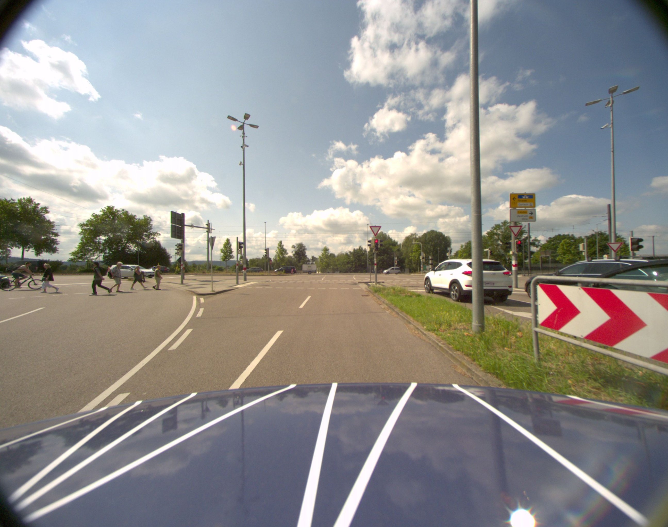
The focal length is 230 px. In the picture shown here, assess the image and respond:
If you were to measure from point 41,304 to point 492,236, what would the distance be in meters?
97.1

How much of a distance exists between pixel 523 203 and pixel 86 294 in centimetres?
2692

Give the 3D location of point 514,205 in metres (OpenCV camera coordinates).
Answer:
(11.56, -3.90, 15.15)

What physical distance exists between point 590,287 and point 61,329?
35.3 feet

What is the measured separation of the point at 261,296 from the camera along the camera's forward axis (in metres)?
12.2

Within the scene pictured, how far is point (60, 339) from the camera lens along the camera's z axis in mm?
5451

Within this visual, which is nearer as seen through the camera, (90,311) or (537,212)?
(90,311)

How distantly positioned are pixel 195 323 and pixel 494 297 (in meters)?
10.2

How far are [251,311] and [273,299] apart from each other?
8.45ft

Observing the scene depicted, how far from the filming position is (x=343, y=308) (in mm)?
8769

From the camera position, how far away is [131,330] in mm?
6143

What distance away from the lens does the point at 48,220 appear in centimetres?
5157

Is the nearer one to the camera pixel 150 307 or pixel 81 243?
pixel 150 307

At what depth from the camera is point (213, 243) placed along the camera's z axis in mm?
12679

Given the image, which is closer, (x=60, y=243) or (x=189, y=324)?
(x=189, y=324)

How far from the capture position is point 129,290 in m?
15.1

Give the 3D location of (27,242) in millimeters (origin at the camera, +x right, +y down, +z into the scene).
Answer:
(-67377, -5189, 51308)

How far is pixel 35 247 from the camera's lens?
52.1 m

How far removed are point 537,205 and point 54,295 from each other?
29067mm

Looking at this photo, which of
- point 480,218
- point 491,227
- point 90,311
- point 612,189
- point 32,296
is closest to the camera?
point 480,218

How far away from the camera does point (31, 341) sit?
540 centimetres

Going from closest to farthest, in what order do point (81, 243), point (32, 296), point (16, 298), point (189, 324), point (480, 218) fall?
point (480, 218)
point (189, 324)
point (16, 298)
point (32, 296)
point (81, 243)

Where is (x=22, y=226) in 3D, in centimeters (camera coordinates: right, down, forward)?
(-6734, -852, 5047)
